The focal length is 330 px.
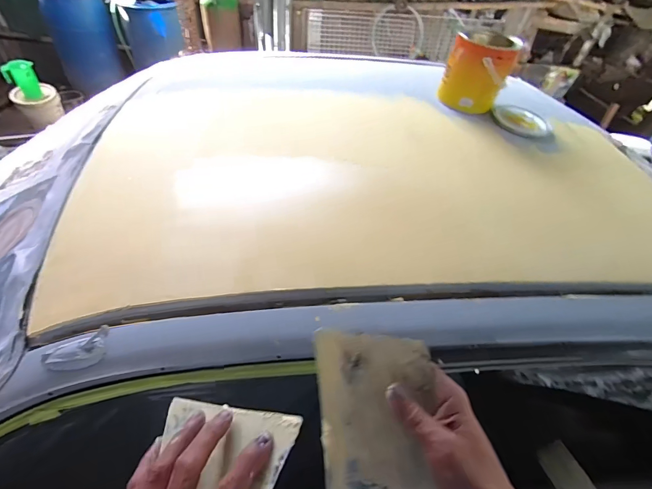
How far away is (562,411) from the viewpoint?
45.64 inches

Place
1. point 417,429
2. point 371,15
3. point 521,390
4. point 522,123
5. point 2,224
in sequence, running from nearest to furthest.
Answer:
point 417,429 < point 2,224 < point 522,123 < point 521,390 < point 371,15

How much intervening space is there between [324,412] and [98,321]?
0.37 m

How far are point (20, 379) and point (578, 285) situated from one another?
0.83m

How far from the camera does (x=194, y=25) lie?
2268mm

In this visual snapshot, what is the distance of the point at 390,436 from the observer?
27.4cm

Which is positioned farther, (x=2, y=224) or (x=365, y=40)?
(x=365, y=40)

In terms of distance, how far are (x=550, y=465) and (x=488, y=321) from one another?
542 mm

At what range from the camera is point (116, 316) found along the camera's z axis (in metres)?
0.46

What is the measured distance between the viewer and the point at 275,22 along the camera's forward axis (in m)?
2.28

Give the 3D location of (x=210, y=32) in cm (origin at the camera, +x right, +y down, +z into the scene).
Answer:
(-77.4, -142.3, 218.2)

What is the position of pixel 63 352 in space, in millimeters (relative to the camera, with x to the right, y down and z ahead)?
(-342, 140, 429)

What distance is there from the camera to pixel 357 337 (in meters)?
0.29

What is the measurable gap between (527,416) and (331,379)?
1.34m

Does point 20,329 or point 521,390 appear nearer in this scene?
point 20,329

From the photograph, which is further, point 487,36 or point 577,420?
point 577,420

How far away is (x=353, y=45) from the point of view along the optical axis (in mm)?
2463

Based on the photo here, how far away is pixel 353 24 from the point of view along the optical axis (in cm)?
242.0

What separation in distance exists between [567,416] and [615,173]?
81.5 centimetres

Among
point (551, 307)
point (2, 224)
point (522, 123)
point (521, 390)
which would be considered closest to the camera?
point (551, 307)

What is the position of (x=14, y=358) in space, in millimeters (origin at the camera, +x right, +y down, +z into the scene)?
(-422, 155, 445)

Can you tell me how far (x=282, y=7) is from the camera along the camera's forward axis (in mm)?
2236

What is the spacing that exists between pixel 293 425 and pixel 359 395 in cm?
6.0
